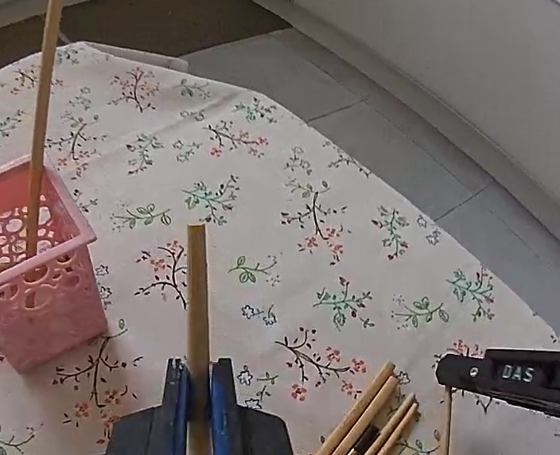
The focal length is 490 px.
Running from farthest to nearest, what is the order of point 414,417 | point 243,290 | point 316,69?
point 316,69 > point 243,290 > point 414,417

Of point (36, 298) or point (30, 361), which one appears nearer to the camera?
point (36, 298)

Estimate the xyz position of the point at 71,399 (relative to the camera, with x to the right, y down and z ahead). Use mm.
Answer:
(-124, 105, 266)

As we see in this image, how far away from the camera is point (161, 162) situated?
15.99 inches

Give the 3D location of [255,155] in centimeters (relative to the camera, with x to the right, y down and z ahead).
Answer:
(-2.0, -6.3, 42.7)

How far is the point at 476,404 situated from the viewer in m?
0.306

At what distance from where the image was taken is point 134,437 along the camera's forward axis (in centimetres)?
8.8

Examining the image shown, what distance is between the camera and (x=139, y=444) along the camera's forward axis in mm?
86

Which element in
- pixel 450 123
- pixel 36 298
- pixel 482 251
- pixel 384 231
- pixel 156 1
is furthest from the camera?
pixel 156 1

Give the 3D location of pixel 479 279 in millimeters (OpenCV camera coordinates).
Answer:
(164, 40, 376)

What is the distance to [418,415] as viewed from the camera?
0.296 meters

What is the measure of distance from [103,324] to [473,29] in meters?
0.750

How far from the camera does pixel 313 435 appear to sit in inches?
10.90

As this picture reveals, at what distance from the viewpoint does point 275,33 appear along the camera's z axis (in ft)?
3.699

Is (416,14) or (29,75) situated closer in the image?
(29,75)

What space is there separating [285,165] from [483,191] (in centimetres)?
58.1

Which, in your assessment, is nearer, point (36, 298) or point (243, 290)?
point (36, 298)

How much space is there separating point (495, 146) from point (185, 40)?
0.698 meters

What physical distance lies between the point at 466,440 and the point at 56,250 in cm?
27.6

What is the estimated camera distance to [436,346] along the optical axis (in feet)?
1.087

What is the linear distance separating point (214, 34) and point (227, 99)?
69.7 cm

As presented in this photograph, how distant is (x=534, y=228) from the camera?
829 mm

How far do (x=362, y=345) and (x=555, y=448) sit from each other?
17.1cm
